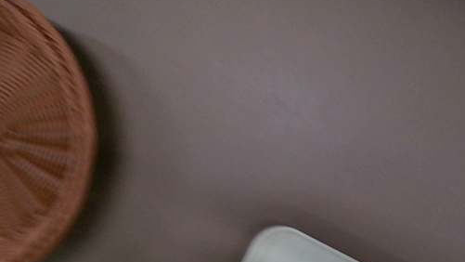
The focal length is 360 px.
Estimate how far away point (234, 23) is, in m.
0.364
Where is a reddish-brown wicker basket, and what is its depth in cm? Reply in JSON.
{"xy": [39, 118], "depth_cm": 36.9}
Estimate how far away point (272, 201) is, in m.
0.368
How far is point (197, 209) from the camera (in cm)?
37.4
